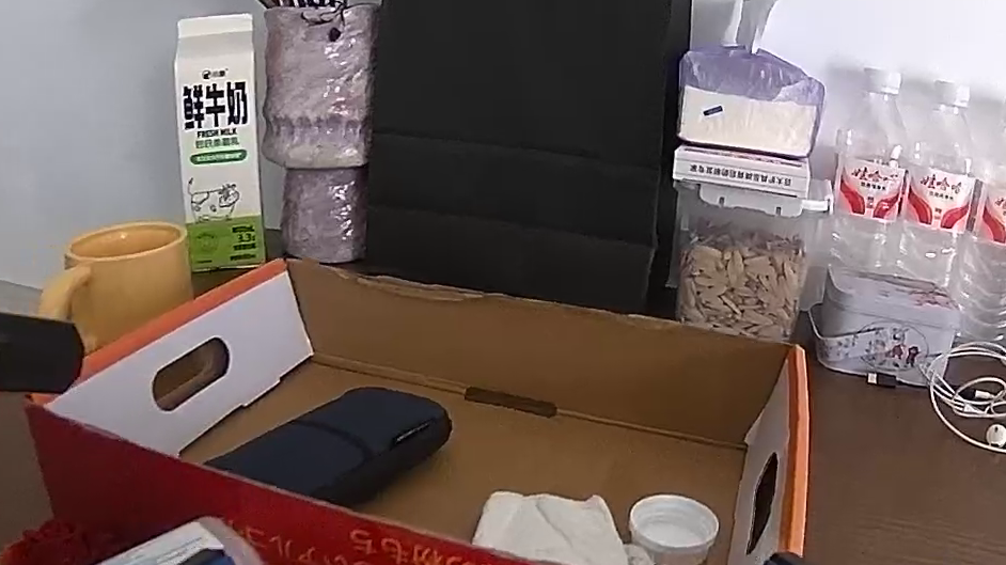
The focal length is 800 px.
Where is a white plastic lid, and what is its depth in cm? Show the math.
Position in the image: (673, 527)
Edge pixels: (630, 532), (717, 532)
Size in pixels = 717 - 630 = 87 px
True size ≈ 4.0 cm
Distance from the camera = focal length × true size / size in pixels = 800 × 4.0 / 87 = 36.8 cm
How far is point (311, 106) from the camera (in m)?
0.649
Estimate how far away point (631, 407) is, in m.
0.457
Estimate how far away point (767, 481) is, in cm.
34.5
